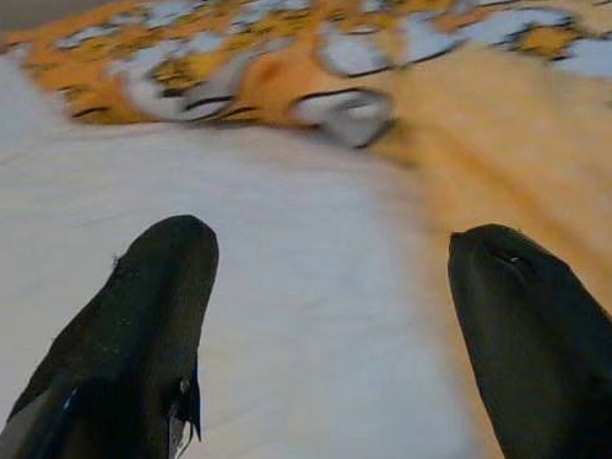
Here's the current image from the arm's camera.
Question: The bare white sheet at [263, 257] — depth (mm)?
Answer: About 384 mm.

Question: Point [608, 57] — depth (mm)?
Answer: About 499 mm.

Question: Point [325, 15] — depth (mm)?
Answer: About 732 mm.

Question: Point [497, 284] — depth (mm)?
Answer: About 83 mm.

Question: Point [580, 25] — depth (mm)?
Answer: About 560 mm.

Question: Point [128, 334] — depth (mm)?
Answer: About 63 mm.

